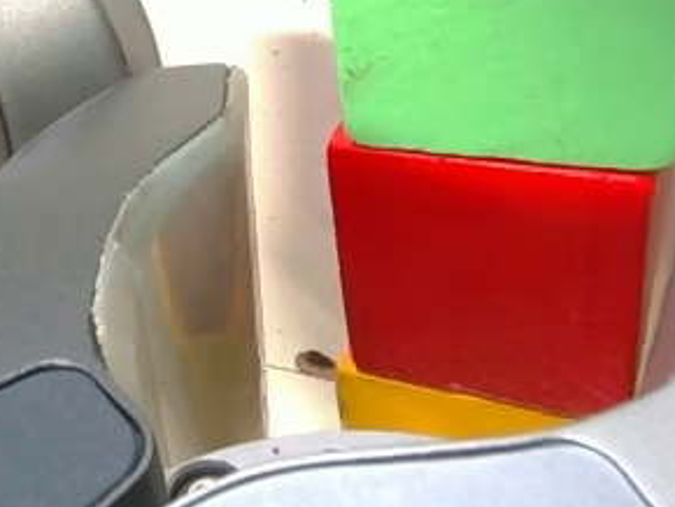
The yellow cube at <445, 408> sits 0.138m from the camera.
The depth of the red cube at <492, 261> is 0.120m.
In camera coordinates, the spot at <345, 126> has a depth of 0.121m.
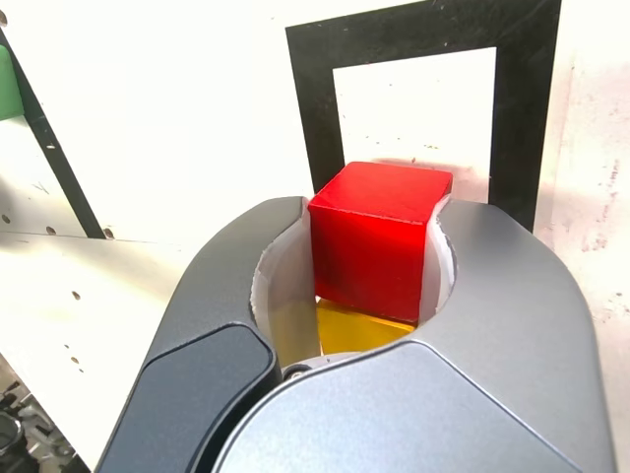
The red cube at <379, 237> sits 0.113m from the camera.
The depth of the spot at <33, 172> is 0.268m.
In camera coordinates, the spot at <245, 180> has a depth of 0.204m.
